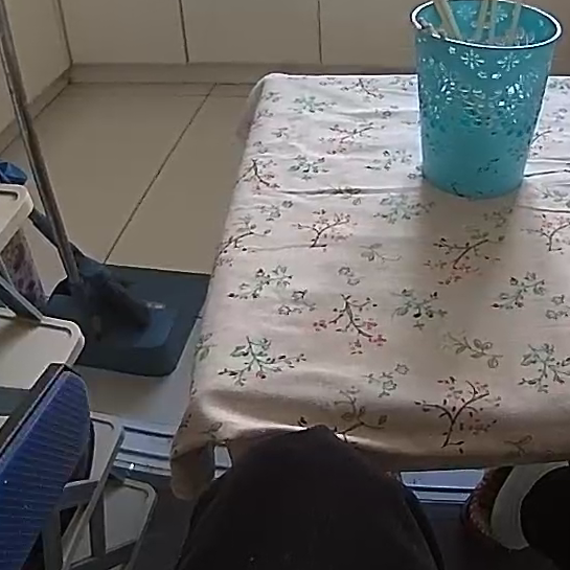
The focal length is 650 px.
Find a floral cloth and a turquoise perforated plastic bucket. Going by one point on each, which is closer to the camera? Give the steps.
Floral cloth: pixel (438, 328), depth ≈ 46.4 cm
Turquoise perforated plastic bucket: pixel (479, 92), depth ≈ 53.2 cm
Depths: 46.4 < 53.2
Answer: floral cloth
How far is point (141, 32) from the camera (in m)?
1.691
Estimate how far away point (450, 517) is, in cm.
75.8
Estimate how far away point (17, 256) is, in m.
0.891
